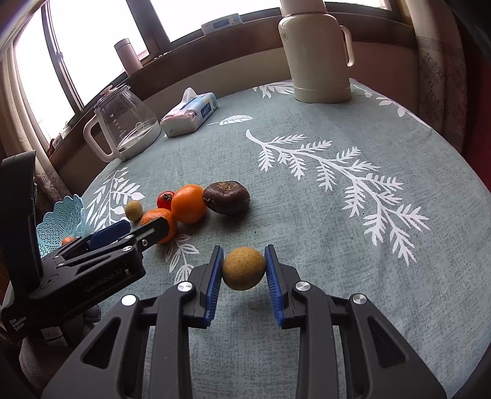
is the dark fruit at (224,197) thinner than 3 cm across no
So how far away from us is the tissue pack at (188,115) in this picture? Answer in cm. 35.1 cm
